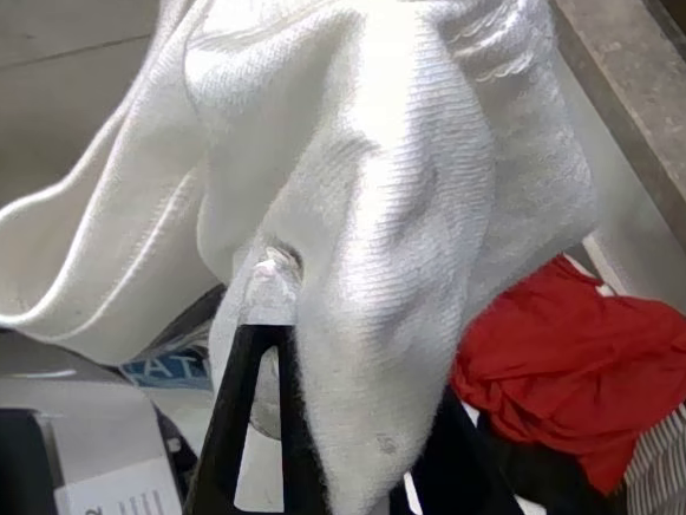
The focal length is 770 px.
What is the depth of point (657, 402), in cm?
56.9
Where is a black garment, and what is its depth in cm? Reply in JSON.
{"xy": [544, 477], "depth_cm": 57.7}
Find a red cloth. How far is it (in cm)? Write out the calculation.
Location: (576, 367)
Edges: (532, 442), (615, 296)
Apparent size = sqrt((615 - 532)^2 + (442 - 296)^2) = 168 px
Real size ≈ 13.0 cm
Depth = focal length * real size / apparent size = 770 * 13.0 / 168 = 59.6 cm
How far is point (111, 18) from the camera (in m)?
1.29
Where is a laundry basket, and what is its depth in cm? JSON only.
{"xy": [671, 483], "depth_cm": 60.0}
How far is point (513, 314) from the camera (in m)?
0.60
